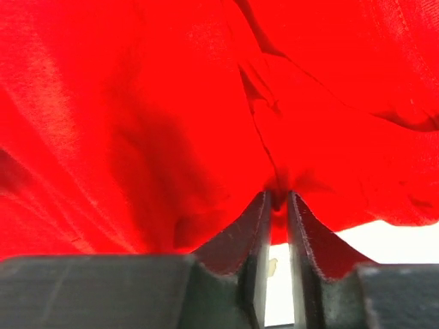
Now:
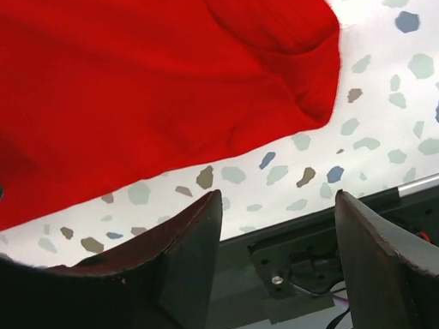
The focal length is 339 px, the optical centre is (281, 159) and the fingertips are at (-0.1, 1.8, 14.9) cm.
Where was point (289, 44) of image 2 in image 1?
[414, 116]
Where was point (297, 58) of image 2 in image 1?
[422, 135]
